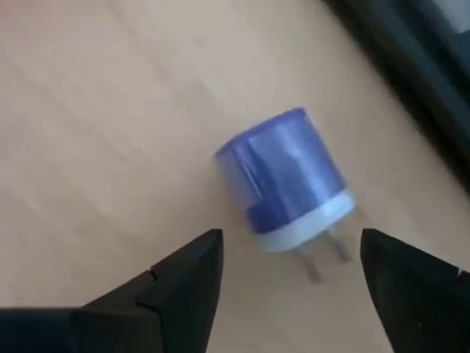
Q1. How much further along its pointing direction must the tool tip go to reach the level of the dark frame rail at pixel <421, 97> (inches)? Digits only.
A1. 1.1

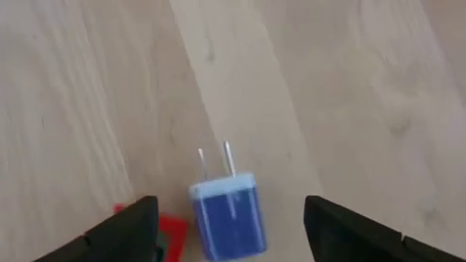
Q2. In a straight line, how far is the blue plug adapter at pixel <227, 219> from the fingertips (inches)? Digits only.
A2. 1.1

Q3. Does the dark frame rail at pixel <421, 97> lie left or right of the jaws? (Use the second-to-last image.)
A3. right

